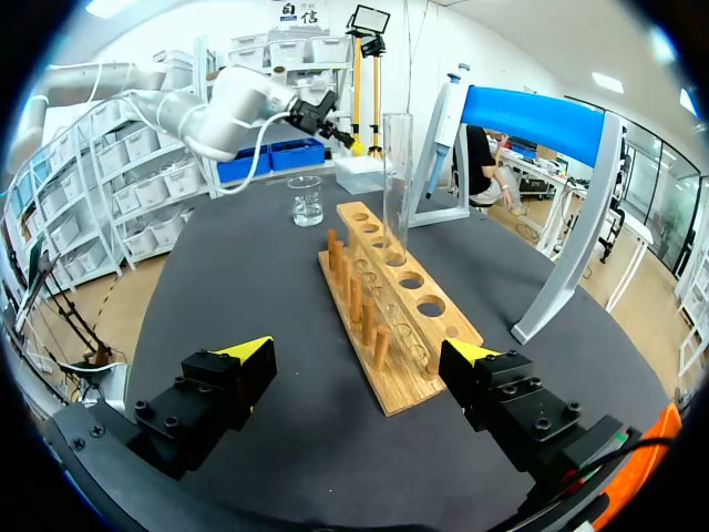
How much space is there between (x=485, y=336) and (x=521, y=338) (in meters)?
0.047

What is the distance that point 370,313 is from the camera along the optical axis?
0.185 m

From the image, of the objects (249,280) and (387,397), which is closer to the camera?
(387,397)

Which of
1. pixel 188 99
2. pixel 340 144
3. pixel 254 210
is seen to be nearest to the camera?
pixel 188 99

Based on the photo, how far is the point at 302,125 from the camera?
0.438 metres

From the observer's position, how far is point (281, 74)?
44.37 inches

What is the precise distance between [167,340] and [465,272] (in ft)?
1.408

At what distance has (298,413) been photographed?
16.9 centimetres

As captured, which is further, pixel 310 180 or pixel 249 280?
pixel 310 180

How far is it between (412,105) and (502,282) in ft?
8.552

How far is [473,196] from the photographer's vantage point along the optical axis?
1.543 meters

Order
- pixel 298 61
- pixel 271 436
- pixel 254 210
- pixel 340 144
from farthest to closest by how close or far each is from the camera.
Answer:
pixel 340 144 → pixel 298 61 → pixel 254 210 → pixel 271 436

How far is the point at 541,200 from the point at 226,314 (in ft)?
13.516

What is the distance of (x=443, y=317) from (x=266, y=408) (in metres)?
0.174

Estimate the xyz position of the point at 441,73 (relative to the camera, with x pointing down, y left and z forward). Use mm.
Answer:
(-2218, -988, 2020)

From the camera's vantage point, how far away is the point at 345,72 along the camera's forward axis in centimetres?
142.0

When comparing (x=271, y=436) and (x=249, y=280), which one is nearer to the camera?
(x=271, y=436)

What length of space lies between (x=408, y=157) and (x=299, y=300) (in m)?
0.213

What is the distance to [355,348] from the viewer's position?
219mm

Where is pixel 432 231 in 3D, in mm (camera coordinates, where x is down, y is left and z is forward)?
(-51, -136, 416)

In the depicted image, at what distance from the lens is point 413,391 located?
0.173 metres

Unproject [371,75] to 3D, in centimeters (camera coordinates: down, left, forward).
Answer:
(-182.4, -12.6, 181.0)

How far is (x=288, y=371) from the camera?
0.204 metres
